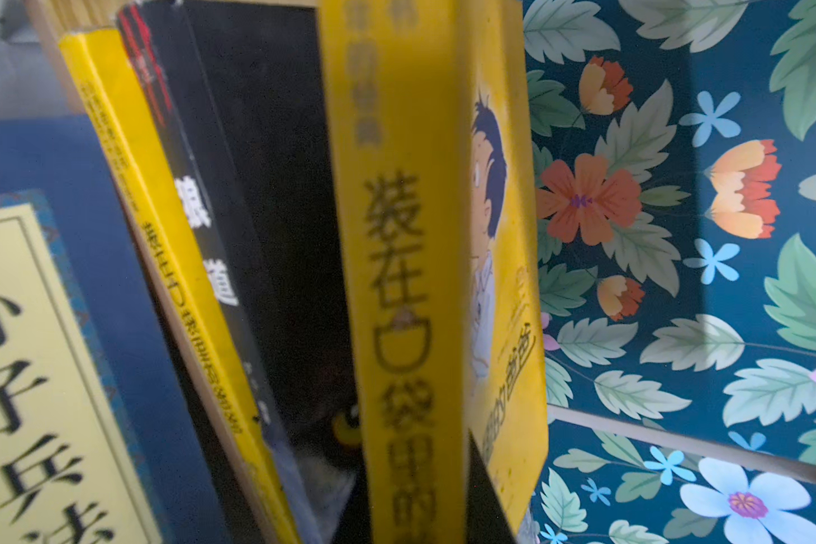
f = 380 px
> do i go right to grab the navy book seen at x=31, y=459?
No.
